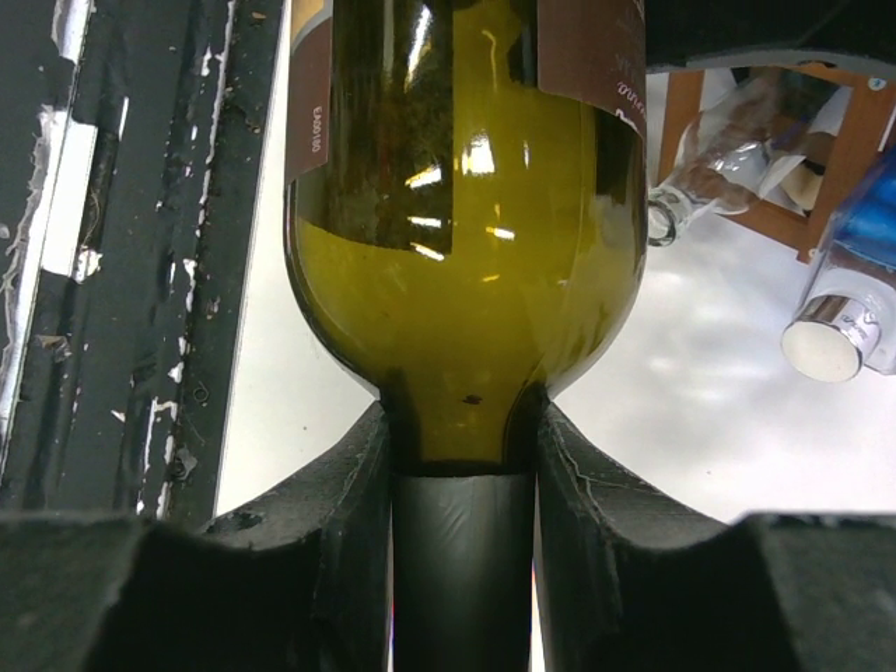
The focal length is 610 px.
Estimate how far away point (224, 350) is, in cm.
28.5
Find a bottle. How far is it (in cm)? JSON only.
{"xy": [465, 122], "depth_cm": 9.8}
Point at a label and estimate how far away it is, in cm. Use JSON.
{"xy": [581, 42], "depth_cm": 10.3}
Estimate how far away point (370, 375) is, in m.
0.113
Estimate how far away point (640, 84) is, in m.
0.118
